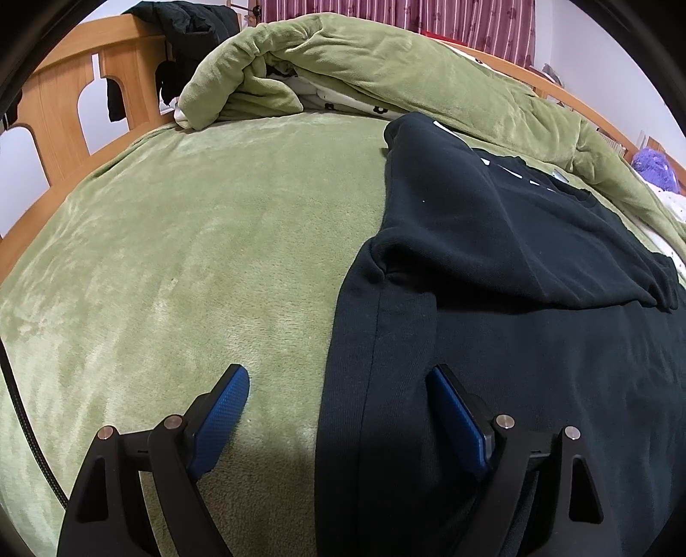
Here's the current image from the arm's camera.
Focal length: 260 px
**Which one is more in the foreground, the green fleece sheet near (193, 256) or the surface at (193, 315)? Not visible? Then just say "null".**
surface at (193, 315)

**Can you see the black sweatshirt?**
Yes

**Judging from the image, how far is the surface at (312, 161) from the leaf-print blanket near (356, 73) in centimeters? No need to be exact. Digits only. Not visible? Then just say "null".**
null

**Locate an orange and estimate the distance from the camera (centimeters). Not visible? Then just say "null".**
null

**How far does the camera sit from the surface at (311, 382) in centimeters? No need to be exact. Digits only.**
11

